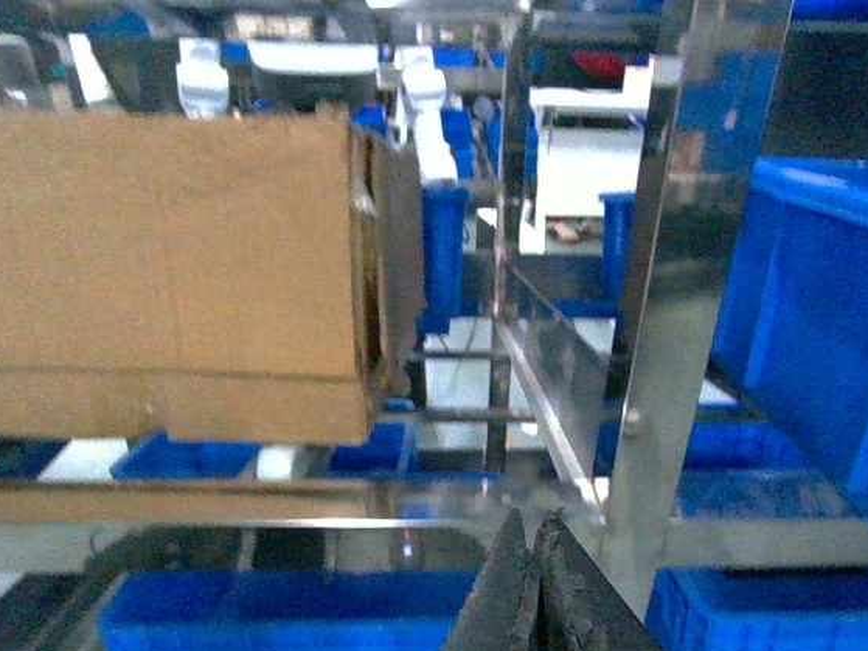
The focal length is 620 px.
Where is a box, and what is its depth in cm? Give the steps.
Position in the image: (170, 264)
Edge pixels: (192, 439), (195, 121)
Apparent span = √((195 − 192)² + (439 − 121)²) = 318 px
Actual span ≈ 18.5 cm
Depth = focal length × actual span ÷ apparent span = 620 × 18.5 ÷ 318 = 36.1 cm
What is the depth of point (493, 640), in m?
0.069
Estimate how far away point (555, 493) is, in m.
0.371
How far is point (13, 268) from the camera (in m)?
0.335
